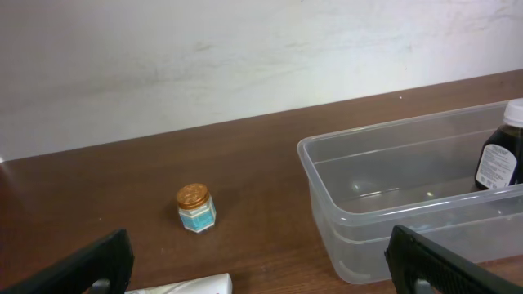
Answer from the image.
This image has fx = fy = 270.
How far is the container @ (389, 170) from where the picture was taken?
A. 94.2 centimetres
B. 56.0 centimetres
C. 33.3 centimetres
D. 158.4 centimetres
C. 33.3 centimetres

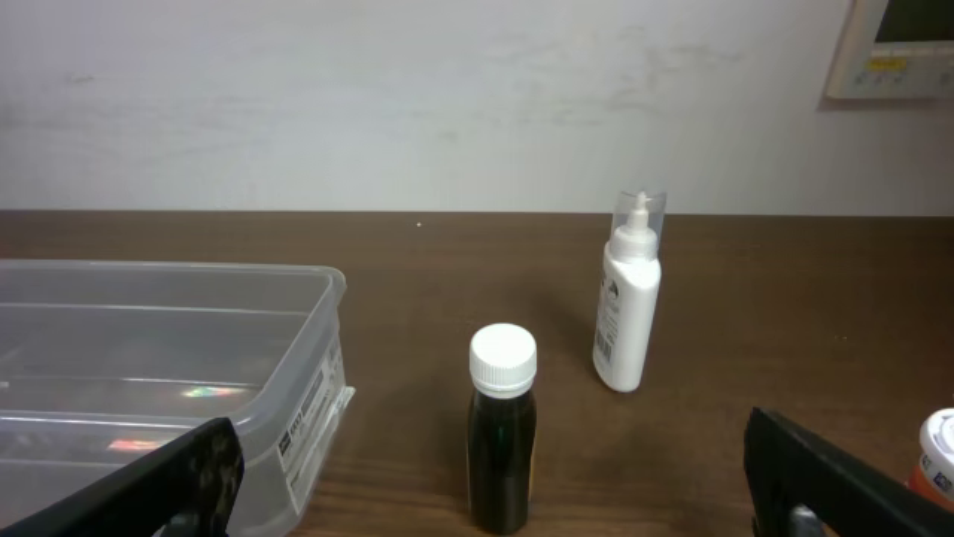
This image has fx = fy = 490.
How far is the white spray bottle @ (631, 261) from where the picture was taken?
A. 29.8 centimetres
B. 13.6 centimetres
A. 29.8 centimetres

